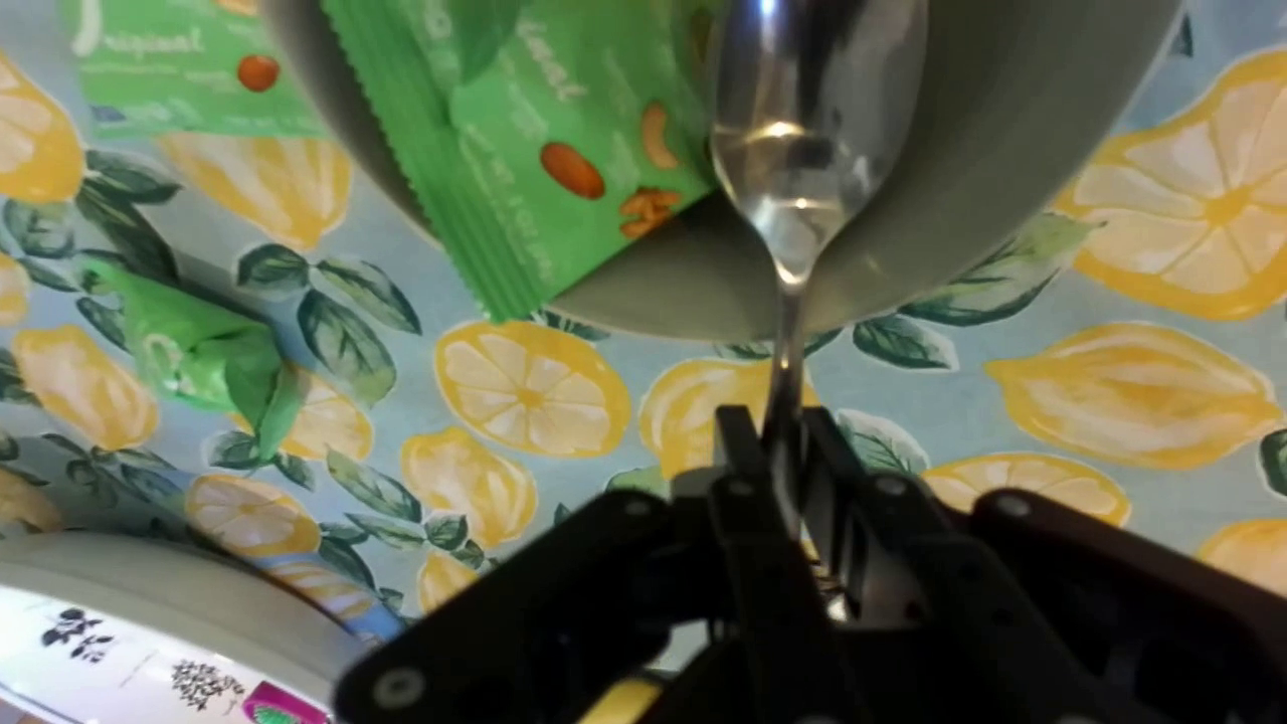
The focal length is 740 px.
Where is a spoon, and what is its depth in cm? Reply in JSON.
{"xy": [819, 58], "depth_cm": 13.2}
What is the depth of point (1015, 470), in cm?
26.7
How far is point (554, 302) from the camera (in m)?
0.166
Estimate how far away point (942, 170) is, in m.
0.145
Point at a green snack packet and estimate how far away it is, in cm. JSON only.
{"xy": [207, 360], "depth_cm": 26.4}
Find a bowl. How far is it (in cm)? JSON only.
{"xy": [1039, 63], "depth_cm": 12.7}
